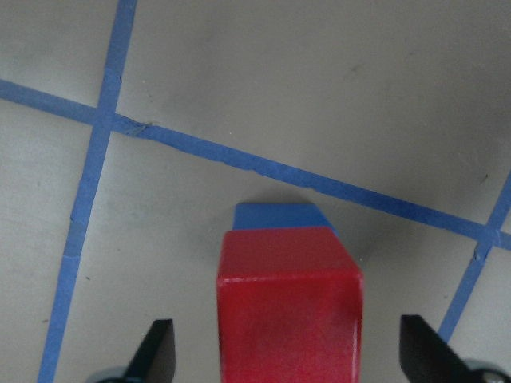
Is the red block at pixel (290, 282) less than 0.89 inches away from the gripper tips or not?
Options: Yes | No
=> No
